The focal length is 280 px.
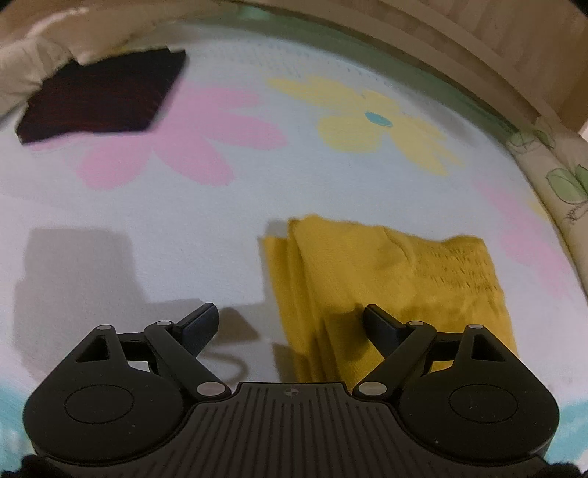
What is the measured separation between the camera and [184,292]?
6.64 inches

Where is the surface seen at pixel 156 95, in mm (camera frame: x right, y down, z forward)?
(-165, -187, 267)

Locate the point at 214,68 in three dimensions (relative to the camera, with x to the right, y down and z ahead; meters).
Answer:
(-0.123, -0.288, 0.358)

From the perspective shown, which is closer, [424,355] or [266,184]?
[424,355]

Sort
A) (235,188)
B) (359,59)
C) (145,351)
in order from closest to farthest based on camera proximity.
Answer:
(145,351)
(235,188)
(359,59)

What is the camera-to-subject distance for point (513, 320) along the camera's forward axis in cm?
23.9

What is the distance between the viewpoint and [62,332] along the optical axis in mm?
125

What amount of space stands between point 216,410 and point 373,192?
0.889 feet

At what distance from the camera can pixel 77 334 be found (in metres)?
0.13

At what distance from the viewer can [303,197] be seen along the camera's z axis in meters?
0.25

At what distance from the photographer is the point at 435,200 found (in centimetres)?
31.6

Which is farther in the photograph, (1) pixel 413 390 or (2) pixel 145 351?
(2) pixel 145 351

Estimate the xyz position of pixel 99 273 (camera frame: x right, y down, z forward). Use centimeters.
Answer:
(-13.2, 1.7, 15.5)

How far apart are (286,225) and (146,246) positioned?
111 mm

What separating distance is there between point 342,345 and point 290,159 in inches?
7.76

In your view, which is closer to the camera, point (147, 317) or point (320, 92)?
point (147, 317)

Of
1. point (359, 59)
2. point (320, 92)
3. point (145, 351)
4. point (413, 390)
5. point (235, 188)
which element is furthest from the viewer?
point (359, 59)

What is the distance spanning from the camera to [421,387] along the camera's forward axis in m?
0.06

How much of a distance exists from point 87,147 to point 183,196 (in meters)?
0.14

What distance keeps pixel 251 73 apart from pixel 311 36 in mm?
408

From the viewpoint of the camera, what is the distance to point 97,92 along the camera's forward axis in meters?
0.24

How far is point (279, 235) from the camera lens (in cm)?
21.5

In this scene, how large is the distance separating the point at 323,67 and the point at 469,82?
2.301 ft
